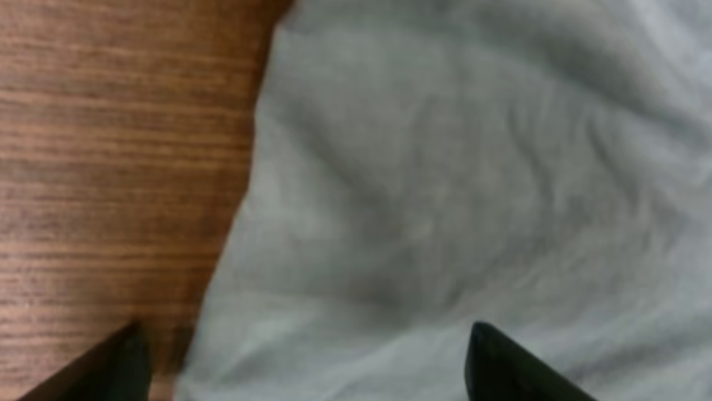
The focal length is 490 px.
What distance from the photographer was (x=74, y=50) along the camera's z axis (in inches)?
2.87

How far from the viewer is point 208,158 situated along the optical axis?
0.086 meters

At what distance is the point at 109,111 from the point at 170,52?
0.014 m

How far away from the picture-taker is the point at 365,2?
0.084 metres

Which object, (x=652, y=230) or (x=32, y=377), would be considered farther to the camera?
(x=652, y=230)

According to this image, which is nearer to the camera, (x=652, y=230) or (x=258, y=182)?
(x=258, y=182)

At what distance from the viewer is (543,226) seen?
0.114 m

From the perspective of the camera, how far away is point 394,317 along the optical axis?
111mm

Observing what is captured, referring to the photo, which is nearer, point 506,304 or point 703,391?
point 506,304

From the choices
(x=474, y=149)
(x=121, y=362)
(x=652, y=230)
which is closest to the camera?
(x=121, y=362)

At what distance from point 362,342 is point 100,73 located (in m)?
0.076

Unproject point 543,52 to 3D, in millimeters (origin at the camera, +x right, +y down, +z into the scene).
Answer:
(36, -29, 98)

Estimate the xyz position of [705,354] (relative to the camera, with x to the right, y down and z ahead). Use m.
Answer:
(0.097, 0.043, 0.149)

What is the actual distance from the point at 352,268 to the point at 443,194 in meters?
0.024

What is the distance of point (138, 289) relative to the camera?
9.1cm

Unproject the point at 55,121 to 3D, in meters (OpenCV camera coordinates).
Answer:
(-0.049, -0.013, 0.076)

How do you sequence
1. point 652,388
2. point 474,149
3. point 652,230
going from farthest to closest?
point 652,388 → point 652,230 → point 474,149

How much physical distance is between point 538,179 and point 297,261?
0.179ft

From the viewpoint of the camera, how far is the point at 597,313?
5.11 inches

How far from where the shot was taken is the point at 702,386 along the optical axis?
0.505 ft

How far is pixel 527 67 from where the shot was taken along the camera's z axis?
0.323 ft

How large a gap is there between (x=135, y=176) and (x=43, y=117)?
0.017 m

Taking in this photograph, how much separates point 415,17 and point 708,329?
123 millimetres
